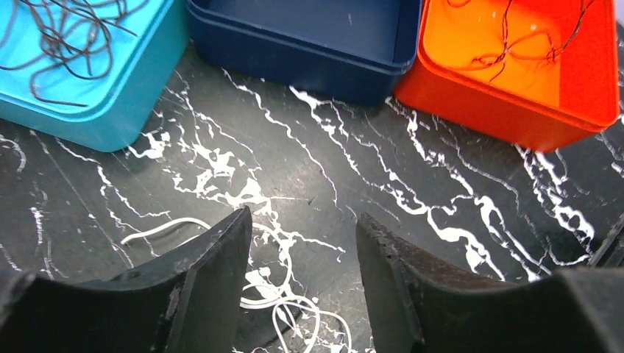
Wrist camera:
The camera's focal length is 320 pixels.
From the fingertips, the distance to the dark navy plastic tray at <308, 40> comes to 14.9 cm.
Measured sideways from the fingers, the position of the shallow orange plastic tray at <553, 90> is 26.8 cm right.
For the fingertips to be even with the shallow orange plastic tray at <553, 90>, the arm must advance 20.8 cm.
